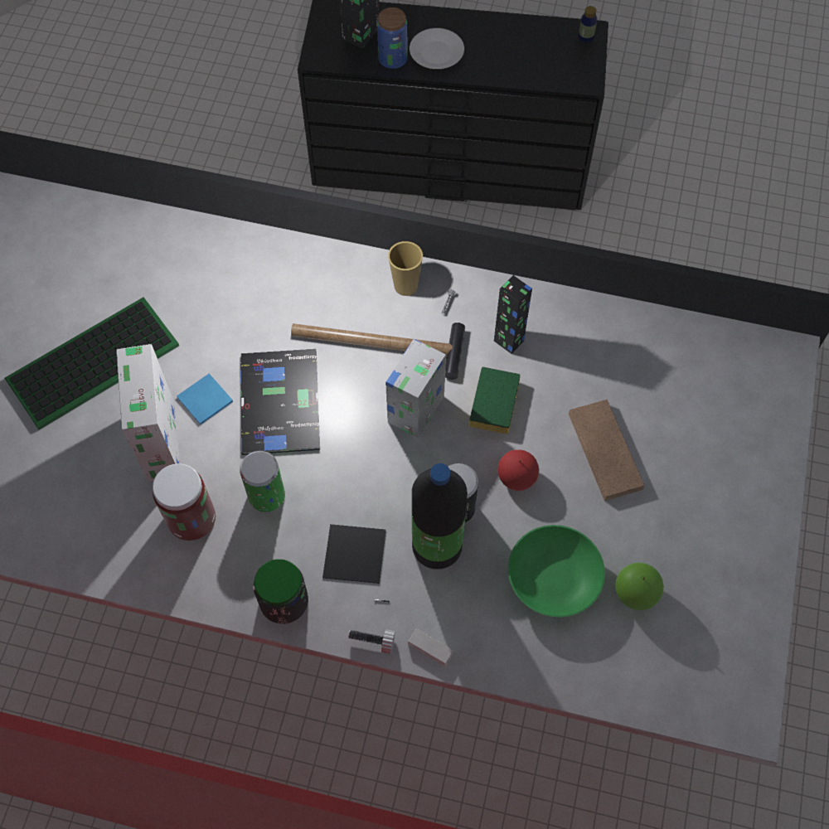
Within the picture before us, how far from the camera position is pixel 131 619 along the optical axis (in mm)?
2902

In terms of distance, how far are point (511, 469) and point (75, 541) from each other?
0.773 metres

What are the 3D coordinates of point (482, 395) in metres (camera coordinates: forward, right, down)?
(2.132, 0.125, -0.034)

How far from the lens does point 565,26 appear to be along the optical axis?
3152 mm

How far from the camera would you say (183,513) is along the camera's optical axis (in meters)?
1.925

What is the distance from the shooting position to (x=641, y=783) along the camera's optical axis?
8.923ft

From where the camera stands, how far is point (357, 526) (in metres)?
2.045

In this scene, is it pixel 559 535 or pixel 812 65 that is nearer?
pixel 559 535

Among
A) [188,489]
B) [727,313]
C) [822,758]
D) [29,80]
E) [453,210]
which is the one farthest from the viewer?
[29,80]

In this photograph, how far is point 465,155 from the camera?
329.5 cm

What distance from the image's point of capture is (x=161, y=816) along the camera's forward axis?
226.2 centimetres

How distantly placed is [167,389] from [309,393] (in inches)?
10.21

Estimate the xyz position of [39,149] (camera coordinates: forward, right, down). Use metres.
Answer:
(2.304, -0.743, -0.524)

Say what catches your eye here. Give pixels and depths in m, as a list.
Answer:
- box (415, 387): 1.999 m

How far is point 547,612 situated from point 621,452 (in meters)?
0.334

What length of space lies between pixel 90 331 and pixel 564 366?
0.902 meters

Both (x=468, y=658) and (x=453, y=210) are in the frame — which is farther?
(x=453, y=210)

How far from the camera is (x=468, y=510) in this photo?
2.002 m
